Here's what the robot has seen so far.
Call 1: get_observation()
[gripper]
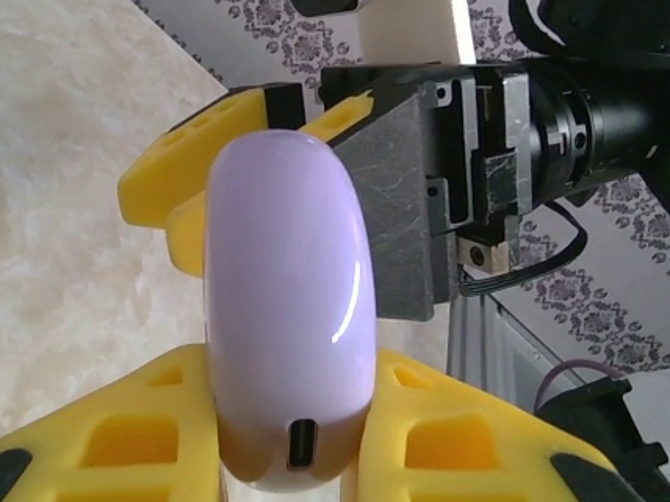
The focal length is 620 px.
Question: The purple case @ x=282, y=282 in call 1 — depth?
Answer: about 68 mm

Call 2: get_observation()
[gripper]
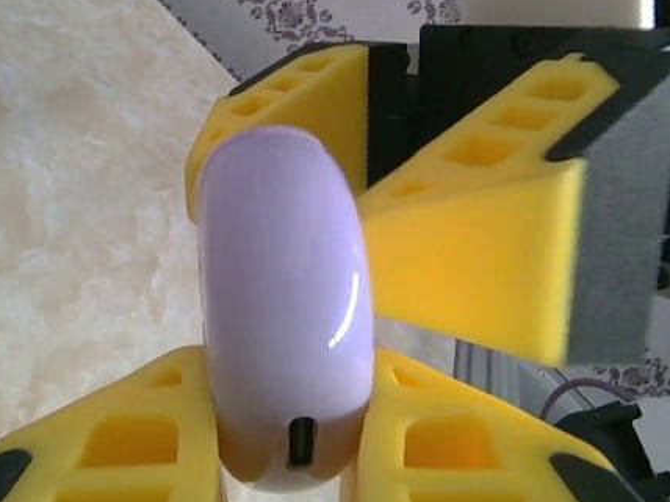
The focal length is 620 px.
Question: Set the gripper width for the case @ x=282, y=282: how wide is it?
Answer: about 20 mm

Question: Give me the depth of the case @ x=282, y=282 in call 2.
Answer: about 68 mm

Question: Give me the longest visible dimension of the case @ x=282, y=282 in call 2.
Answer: about 45 mm

